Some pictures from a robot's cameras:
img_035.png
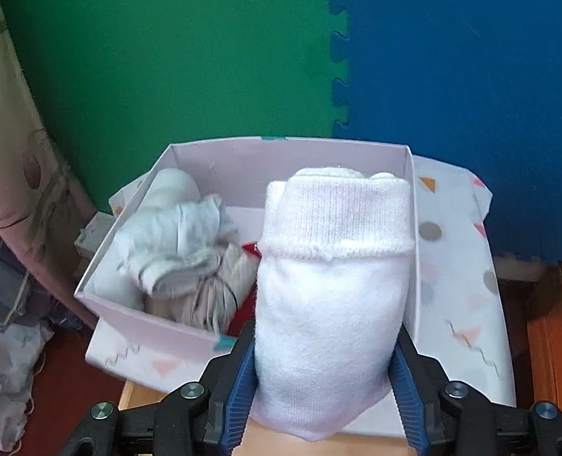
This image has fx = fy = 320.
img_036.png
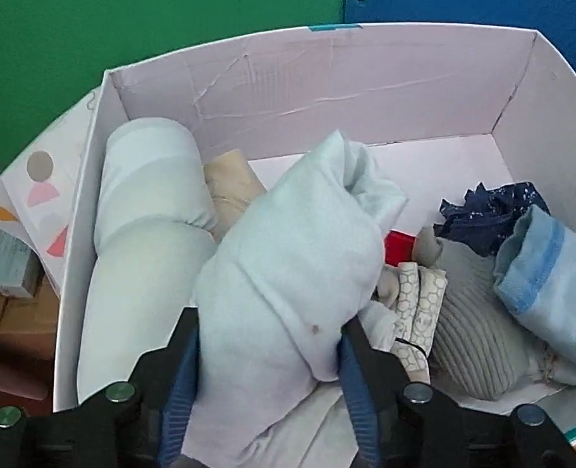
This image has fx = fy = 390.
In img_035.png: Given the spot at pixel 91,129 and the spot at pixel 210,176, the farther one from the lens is the spot at pixel 91,129.
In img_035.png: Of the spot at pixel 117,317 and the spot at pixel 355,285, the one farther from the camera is the spot at pixel 117,317.
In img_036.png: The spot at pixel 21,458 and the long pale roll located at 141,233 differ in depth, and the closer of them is the spot at pixel 21,458.
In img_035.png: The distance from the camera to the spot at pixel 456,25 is 27.8 centimeters.
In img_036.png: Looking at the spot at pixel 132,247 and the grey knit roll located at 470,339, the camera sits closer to the spot at pixel 132,247.
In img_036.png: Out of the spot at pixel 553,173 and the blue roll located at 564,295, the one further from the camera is the spot at pixel 553,173.
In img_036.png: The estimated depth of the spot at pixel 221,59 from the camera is 19.4 centimeters.
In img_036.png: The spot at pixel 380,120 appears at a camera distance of 25.0 centimeters.
